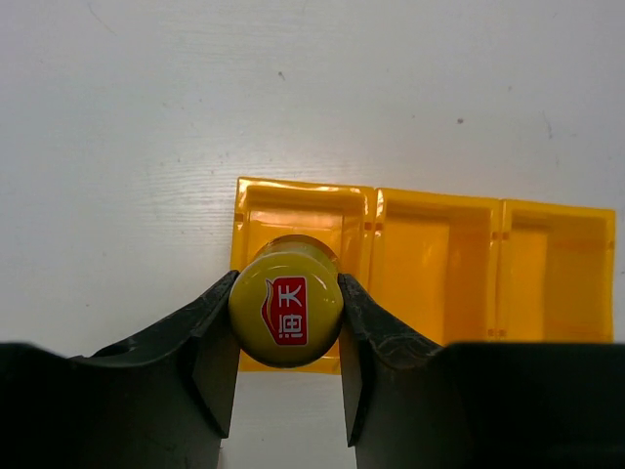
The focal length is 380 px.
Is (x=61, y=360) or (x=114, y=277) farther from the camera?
(x=114, y=277)

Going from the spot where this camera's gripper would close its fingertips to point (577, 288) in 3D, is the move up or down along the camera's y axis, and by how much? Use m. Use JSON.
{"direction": "down", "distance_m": 0.035}

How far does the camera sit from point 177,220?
0.390 m

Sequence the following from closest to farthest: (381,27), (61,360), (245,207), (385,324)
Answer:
(61,360), (385,324), (245,207), (381,27)

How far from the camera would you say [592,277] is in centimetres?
37.7

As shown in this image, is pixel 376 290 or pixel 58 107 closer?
pixel 376 290

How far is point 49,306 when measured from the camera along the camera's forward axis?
37.3 centimetres

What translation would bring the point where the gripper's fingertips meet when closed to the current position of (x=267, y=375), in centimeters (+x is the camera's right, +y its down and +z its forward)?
(-0.4, 1.5, -6.0)

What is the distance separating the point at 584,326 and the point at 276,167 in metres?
0.352

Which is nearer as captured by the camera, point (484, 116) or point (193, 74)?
point (193, 74)

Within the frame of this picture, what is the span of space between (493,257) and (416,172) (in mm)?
127

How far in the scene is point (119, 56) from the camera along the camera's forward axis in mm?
388

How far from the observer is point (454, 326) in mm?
395

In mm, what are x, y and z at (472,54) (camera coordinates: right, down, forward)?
(192, -211, 437)

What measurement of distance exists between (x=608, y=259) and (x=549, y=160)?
0.450 ft

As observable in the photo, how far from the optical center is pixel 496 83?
1.441 feet

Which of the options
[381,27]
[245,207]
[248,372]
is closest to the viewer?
[248,372]

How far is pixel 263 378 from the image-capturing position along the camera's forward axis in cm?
8.3

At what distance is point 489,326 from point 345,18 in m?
0.353

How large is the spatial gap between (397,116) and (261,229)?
196 millimetres

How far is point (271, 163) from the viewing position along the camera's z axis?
404 mm

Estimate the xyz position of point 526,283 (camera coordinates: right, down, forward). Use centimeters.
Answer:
(25.2, 5.2, 43.2)

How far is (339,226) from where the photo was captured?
1.340 ft

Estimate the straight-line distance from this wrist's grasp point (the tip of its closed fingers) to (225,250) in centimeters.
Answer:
25.8

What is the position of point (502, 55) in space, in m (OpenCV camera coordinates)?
(0.230, -0.213, 0.441)

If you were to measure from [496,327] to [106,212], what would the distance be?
1.277ft

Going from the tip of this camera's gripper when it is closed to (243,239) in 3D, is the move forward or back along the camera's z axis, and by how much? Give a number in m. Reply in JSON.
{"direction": "forward", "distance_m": 0.172}
